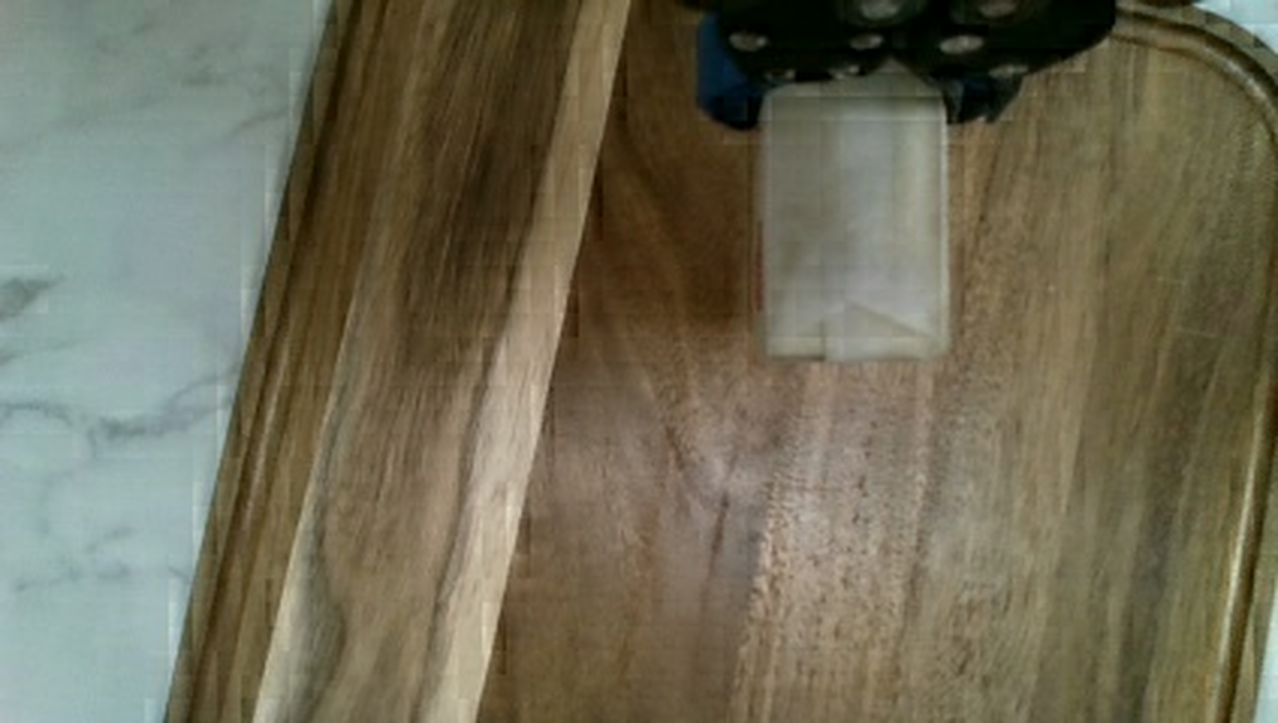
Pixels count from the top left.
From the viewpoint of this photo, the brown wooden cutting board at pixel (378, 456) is 28.3 centimetres away.
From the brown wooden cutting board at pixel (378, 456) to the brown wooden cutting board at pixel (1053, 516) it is 20.5 centimetres.
